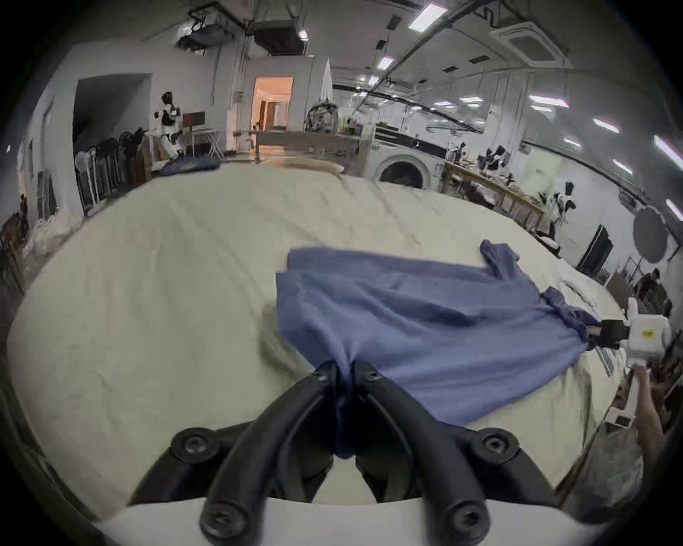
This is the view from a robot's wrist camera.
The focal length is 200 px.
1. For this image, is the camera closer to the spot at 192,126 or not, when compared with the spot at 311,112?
Nope
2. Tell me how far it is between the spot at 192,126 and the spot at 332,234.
558.9 cm
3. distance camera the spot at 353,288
20.9 cm
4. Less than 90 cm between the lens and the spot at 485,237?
Yep
